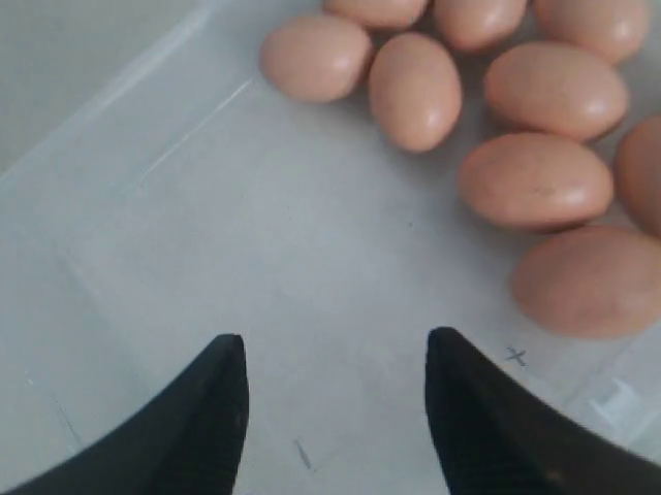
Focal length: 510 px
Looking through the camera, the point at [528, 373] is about 226 mm away.
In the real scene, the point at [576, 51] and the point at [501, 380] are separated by 176 mm, point to point.
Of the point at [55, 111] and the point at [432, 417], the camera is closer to the point at [432, 417].
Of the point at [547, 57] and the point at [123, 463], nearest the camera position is the point at [123, 463].
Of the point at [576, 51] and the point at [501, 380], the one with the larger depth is the point at [576, 51].
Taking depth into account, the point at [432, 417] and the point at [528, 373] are 131 mm apart.
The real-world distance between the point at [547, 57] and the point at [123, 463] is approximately 215 mm.
